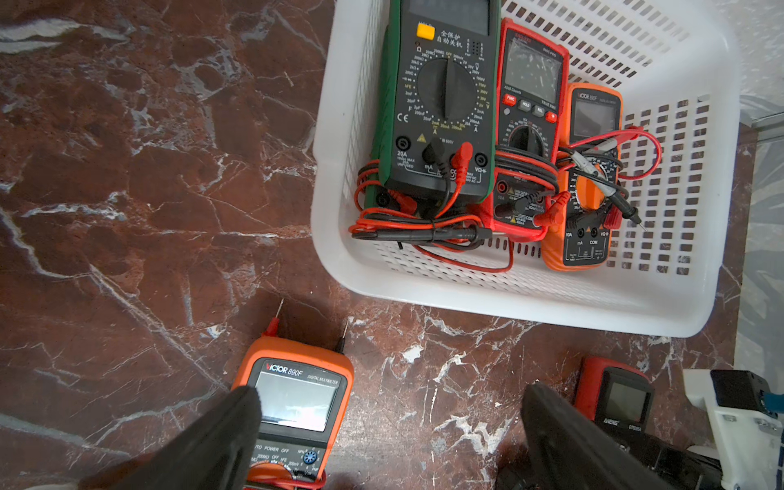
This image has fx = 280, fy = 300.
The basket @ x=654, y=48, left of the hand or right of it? right
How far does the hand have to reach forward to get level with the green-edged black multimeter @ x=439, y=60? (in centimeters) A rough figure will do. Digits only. 17
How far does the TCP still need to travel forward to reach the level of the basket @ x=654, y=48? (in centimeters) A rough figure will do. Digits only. 25
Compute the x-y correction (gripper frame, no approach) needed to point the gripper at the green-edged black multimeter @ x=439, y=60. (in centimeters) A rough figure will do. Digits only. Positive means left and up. -4, 11
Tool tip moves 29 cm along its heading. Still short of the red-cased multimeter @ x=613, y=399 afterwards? No
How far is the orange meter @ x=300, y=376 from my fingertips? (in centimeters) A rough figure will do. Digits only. 13
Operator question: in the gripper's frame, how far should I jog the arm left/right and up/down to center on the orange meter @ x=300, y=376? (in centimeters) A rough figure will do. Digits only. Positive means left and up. 6, -8
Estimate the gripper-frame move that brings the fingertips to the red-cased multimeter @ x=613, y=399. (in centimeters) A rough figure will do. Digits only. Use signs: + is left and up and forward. -25, -20, 14
